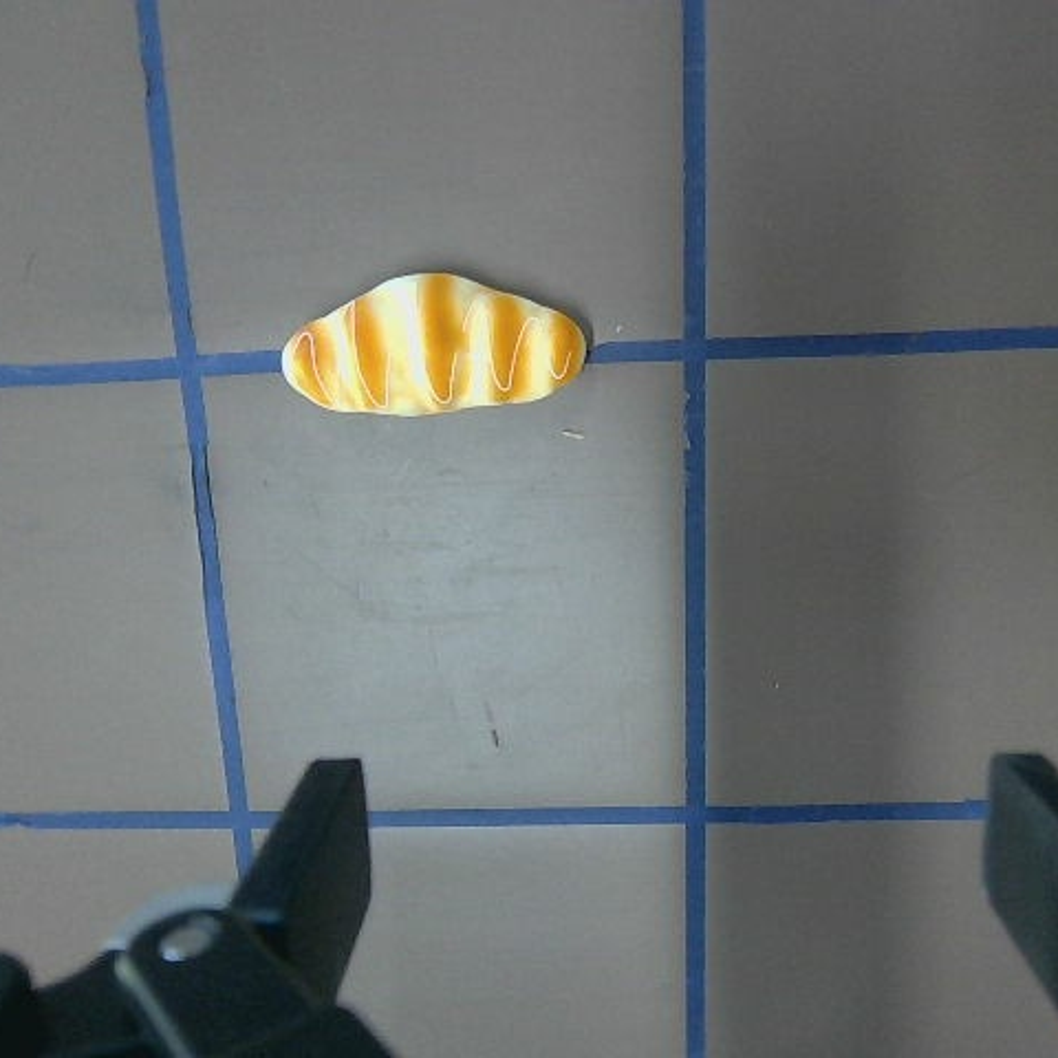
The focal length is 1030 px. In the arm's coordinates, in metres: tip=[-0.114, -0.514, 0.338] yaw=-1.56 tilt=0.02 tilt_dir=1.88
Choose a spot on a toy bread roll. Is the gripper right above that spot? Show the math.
Toy bread roll: pixel (435, 347)
Going straight down, the gripper lands at: (653, 458)
Offset right in the picture ~ -0.095 m
Offset up in the picture ~ 0.055 m
Picture right, in the arm's axes = (cos(yaw), sin(yaw)) = (cos(-1.56), sin(-1.56)) = (0.011, -1.000)
Picture up, in the arm's axes = (-sin(yaw), cos(yaw)) = (1.000, 0.011)
Move = offset right * picture right + offset up * picture up = -0.095 * (0.011, -1.000) + 0.055 * (1.000, 0.011) = (0.054, 0.096) m
Target = tip + move = (-0.114, -0.514) + (0.054, 0.096) = (-0.060, -0.418) m
Distance to move = sqrt(0.054**2 + 0.096**2) = 0.110 m
Lined up (within 0.02 m)? 0.110 >= 0.02, so no
